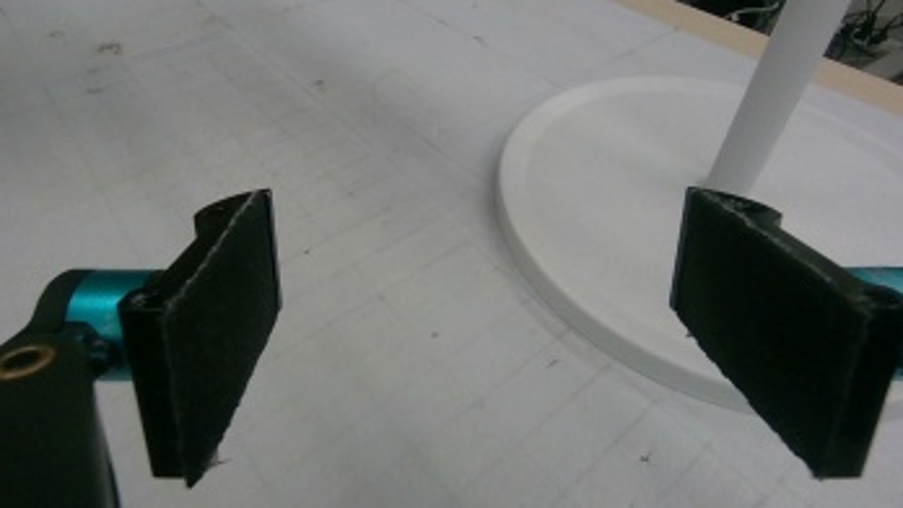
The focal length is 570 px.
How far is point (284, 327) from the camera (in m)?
0.215
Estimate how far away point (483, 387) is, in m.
0.195
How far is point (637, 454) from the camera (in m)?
0.177
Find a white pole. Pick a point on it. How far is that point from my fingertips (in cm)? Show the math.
Where the fingertips would meet: at (461, 245), depth: about 11.2 cm
White pole: at (774, 79), depth: about 21.2 cm
Forward = object depth - fingertip depth = 21.2 - 11.2 = 10.0 cm
Right of the fingertips: about 12.7 cm
Down from the fingertips: about -5.5 cm
Total distance = sqrt(forward^2 + right^2 + down^2) = sqrt(10.0^2 + 12.7^2 + (-5.5)^2) = 17.1 cm
